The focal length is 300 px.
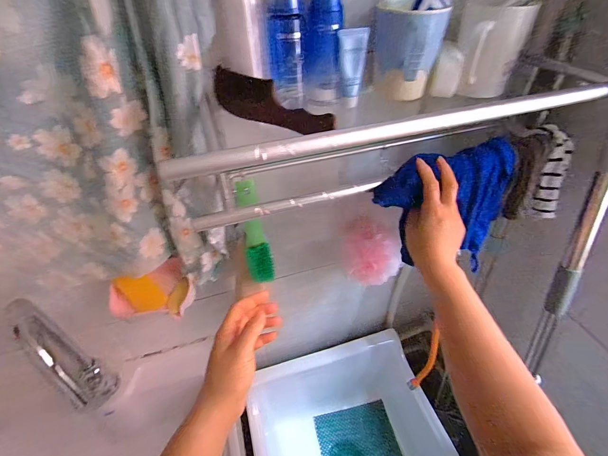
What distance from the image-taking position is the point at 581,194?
0.424 metres

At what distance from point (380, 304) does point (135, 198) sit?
76.8cm

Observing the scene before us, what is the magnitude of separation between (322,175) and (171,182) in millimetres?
283

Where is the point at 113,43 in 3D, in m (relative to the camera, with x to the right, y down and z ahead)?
(-0.198, -0.192, 0.315)

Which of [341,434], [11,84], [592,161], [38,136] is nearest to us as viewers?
[11,84]

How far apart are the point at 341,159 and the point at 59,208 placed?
45.0cm

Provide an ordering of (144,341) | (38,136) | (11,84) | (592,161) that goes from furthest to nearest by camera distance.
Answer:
(144,341) → (592,161) → (38,136) → (11,84)

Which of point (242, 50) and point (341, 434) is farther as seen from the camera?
point (341, 434)

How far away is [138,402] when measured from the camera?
710 mm

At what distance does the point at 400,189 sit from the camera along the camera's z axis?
402 millimetres

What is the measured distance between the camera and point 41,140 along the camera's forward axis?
0.366m

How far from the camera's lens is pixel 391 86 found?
42.1 cm

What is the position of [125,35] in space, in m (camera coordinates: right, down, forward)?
(-0.188, -0.203, 0.318)

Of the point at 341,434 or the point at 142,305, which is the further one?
the point at 341,434

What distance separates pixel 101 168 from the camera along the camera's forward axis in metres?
0.372

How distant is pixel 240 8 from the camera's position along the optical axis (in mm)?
335

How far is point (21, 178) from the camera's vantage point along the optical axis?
386 mm

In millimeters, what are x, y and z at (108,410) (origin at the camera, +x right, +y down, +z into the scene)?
(-434, 405, 670)

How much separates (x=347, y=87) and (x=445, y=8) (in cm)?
13.8

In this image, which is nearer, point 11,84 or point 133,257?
point 11,84

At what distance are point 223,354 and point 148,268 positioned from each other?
0.254m

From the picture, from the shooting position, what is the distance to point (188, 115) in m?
0.351

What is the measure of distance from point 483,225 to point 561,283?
0.145m
